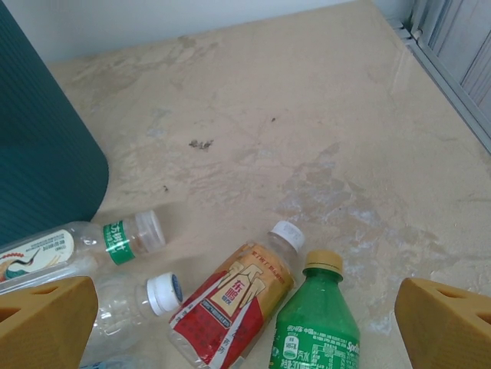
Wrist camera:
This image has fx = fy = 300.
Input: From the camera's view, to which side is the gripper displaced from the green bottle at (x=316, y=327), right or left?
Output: Left.
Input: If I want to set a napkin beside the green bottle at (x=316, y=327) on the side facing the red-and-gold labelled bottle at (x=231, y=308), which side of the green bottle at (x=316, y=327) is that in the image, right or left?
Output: Left.
